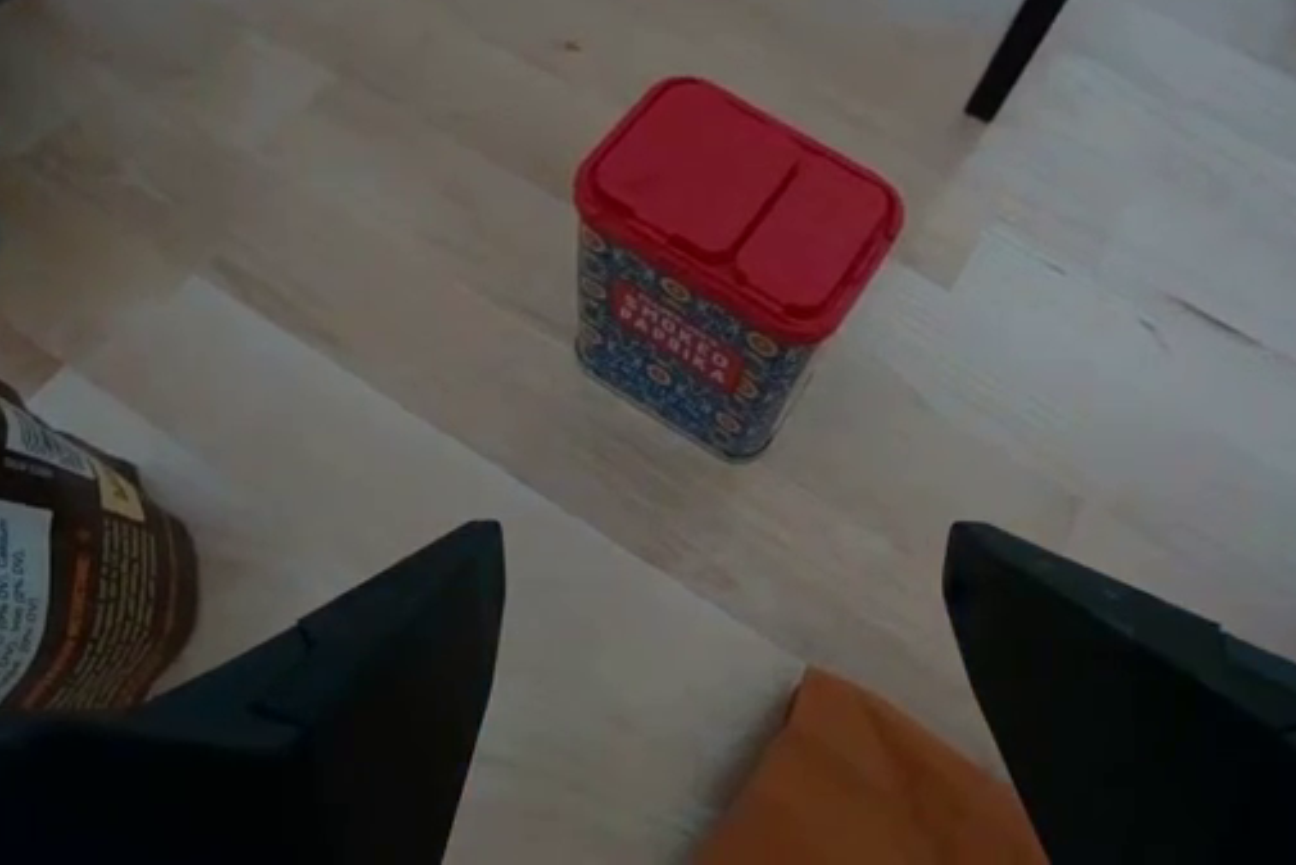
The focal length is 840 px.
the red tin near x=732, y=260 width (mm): 65
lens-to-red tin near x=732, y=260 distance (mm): 180
